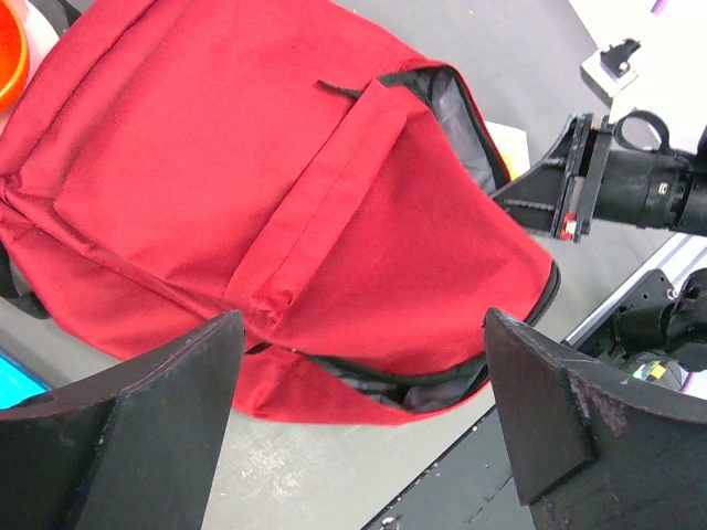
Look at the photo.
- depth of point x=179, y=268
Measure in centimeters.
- ~33.0 centimeters
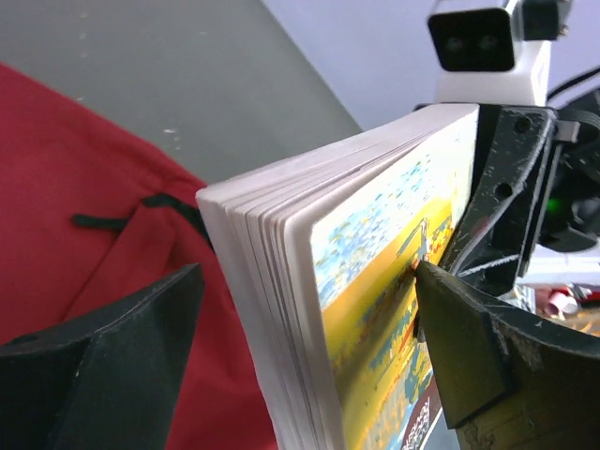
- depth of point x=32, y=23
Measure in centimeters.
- ~34.2 centimeters
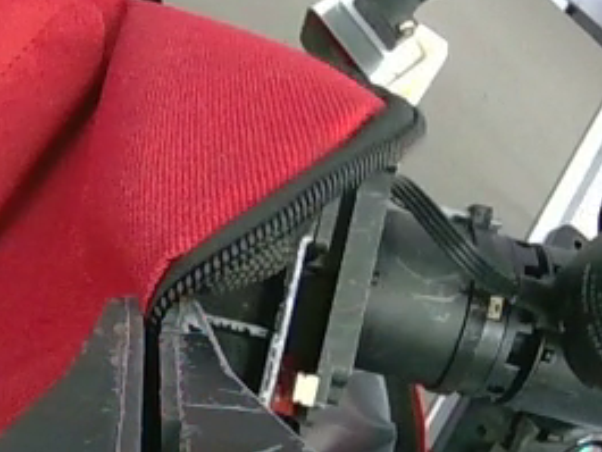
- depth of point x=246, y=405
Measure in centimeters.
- ~9.9 centimeters
